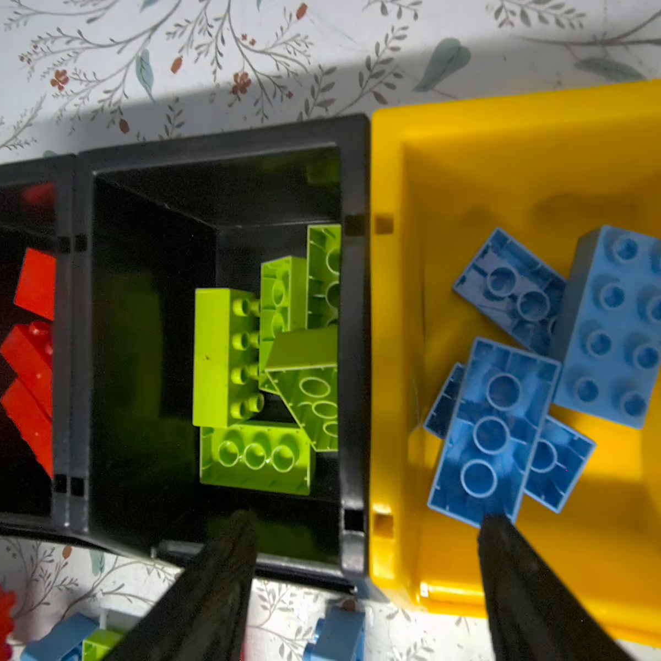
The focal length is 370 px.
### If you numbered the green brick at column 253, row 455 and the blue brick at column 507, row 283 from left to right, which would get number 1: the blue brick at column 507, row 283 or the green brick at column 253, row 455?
the green brick

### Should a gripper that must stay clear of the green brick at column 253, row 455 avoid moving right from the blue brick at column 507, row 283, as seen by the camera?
no

